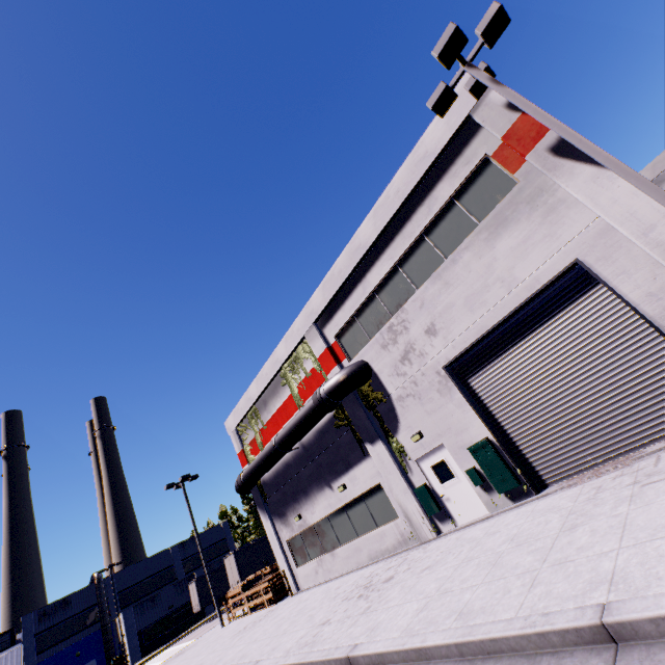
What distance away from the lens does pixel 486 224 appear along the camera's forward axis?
407 inches

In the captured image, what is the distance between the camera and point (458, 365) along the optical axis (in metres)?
11.6

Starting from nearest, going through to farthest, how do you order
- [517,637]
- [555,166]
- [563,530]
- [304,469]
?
[517,637] → [563,530] → [555,166] → [304,469]

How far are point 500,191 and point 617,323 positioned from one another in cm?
489

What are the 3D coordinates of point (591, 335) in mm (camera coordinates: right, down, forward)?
(6901, 69, 8852)

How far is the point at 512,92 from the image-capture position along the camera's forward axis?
26.1 ft

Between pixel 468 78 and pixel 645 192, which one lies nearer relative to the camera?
pixel 645 192

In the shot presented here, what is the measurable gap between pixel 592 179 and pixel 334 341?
10523 millimetres

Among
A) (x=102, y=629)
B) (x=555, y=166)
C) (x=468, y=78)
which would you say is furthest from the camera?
(x=102, y=629)

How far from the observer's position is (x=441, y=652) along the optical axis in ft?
16.3

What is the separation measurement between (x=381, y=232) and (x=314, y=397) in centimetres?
752

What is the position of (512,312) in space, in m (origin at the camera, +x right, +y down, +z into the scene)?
(5.37, -0.60, 9.90)

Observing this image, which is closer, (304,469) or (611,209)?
(611,209)

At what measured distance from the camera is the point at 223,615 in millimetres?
32438

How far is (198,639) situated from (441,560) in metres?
24.0

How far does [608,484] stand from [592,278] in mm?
5036

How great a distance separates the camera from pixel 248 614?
19953 millimetres

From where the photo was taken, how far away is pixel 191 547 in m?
50.5

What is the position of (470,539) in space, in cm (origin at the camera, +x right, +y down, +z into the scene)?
(372, 560, 898)

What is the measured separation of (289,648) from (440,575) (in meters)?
4.88

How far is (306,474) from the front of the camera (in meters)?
17.5

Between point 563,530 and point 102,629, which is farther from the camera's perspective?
point 102,629

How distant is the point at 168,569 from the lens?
47.5m
